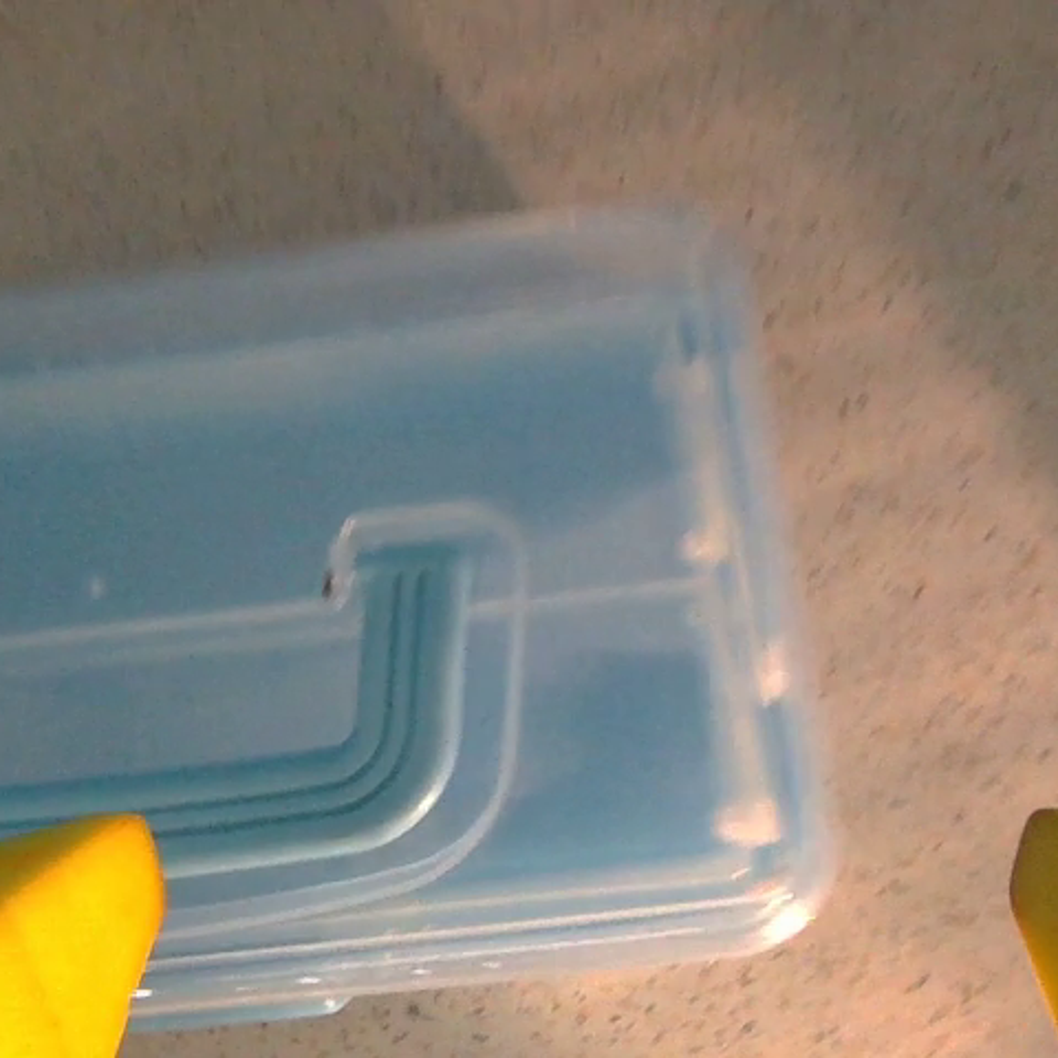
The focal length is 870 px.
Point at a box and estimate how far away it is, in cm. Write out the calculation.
Location: (195, 441)
Edges: (262, 260), (366, 996)
Span in pixels = √((366 - 262)² + (996 - 260)²) = 743 px
Physical span ≈ 24.7 cm
Depth = focal length × physical span / span in pixels = 870 × 24.7 / 743 = 28.9 cm
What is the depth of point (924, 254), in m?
0.297
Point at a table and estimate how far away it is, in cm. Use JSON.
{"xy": [1010, 265], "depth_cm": 29.4}
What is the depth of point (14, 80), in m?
0.330
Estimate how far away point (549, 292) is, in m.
0.300
